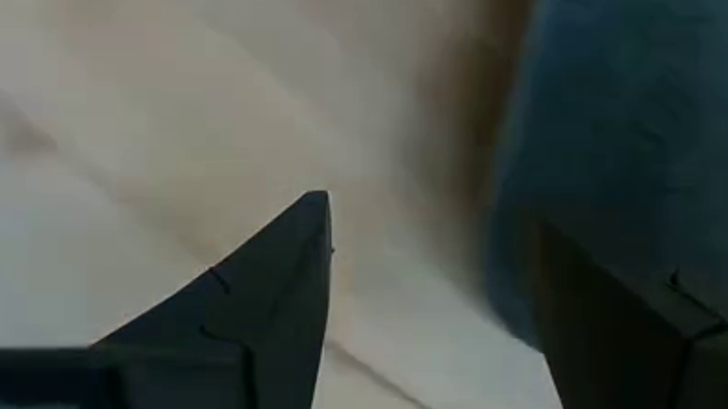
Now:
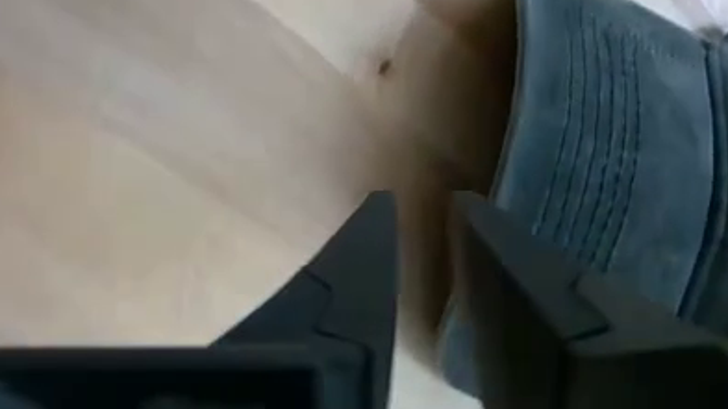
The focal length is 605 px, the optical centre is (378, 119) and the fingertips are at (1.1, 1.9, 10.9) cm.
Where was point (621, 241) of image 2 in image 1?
[678, 156]
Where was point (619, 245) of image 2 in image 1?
[676, 160]
